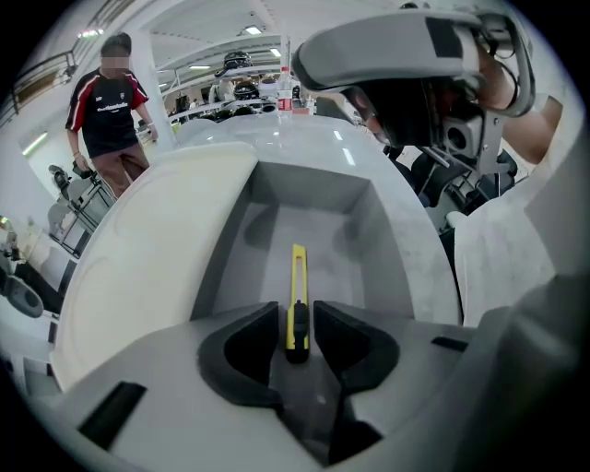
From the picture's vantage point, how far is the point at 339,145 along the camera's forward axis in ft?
1.110

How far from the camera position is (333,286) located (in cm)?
12.5

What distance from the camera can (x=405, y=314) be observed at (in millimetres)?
69

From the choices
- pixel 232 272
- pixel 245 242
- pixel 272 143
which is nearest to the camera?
pixel 232 272

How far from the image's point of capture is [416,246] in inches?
6.12

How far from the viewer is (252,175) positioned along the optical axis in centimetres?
15.1

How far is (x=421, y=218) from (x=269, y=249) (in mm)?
248

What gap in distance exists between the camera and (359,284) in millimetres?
127

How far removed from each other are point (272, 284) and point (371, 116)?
0.165 metres

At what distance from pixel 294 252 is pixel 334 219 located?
7.2 centimetres

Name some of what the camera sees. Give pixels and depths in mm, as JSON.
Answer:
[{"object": "box", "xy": [370, 240], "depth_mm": 127}, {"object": "yellow utility knife", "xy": [297, 296], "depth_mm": 120}]

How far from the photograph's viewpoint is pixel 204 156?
0.124 m

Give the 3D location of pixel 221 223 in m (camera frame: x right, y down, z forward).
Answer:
(-0.046, -0.008, 0.082)

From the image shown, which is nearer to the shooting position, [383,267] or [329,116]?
[383,267]

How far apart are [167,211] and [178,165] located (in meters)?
0.078

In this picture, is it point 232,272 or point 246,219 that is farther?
point 246,219

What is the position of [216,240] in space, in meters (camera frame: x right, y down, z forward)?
(-0.047, 0.002, 0.076)

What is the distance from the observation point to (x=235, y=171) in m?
0.111
